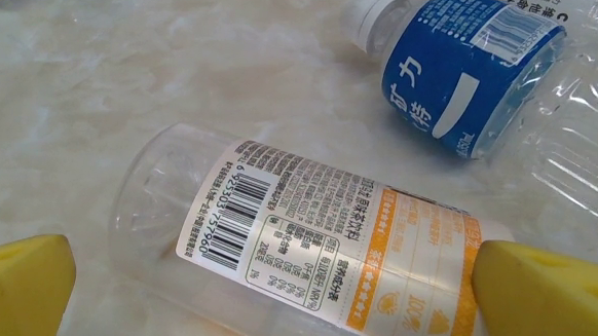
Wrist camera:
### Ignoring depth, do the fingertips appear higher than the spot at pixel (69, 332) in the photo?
yes

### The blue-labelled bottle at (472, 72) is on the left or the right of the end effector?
right

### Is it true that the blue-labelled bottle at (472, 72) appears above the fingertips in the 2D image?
yes

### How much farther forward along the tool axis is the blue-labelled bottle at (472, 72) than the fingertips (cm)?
approximately 7.5 cm

